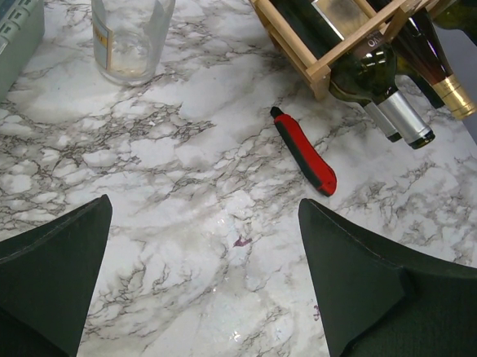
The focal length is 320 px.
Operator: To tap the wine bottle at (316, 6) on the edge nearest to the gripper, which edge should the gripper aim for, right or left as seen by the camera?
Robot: left
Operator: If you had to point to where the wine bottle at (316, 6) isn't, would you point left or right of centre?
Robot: left
